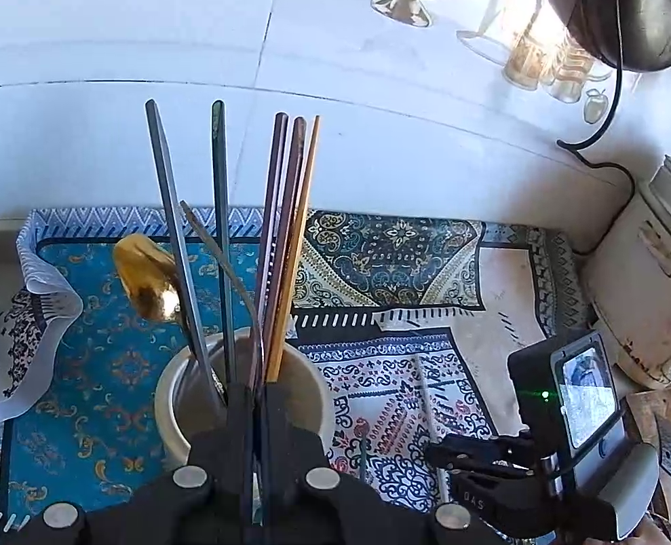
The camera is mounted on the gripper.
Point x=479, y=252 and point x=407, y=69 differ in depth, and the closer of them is point x=407, y=69.
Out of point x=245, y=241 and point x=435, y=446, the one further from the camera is point x=245, y=241.
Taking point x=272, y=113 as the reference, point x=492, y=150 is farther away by 9.6 cm.
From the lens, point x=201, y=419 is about 21.4 cm away.
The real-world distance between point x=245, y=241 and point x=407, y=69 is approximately 21.0 cm.
